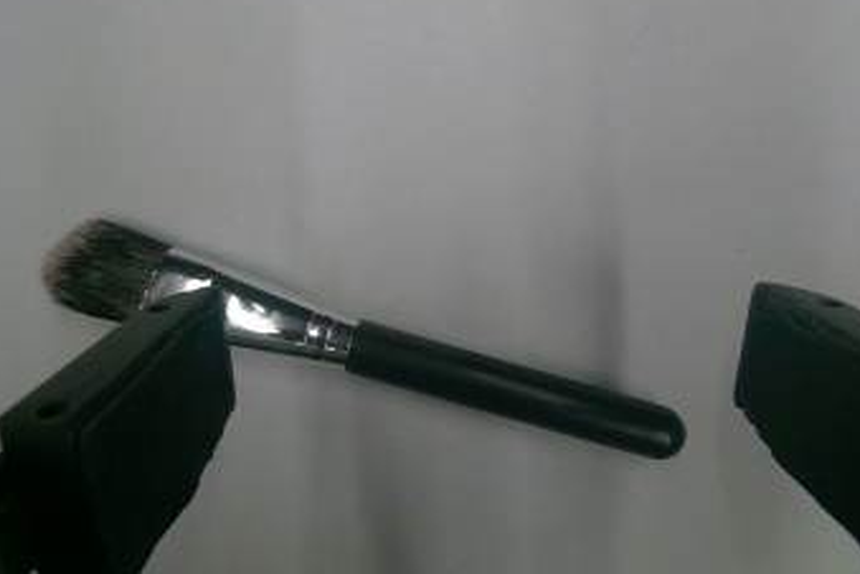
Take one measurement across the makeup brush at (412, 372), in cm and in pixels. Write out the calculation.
Actual size ≈ 14.7 cm
Opposite edges: (50, 252), (664, 457)
Size in the image = √((664 - 50)² + (457 - 252)²) = 647 px
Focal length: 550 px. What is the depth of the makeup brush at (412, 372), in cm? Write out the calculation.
Distance from the camera = focal length × actual size / size in the image = 550 × 14.7 / 647 = 12.5 cm
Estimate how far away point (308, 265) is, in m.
0.129
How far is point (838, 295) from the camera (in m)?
0.126
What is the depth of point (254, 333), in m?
0.123
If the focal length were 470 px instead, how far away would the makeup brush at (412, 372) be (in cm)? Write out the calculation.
Distance from the camera = focal length × actual size / size in the image = 470 × 14.7 / 647 = 10.7 cm
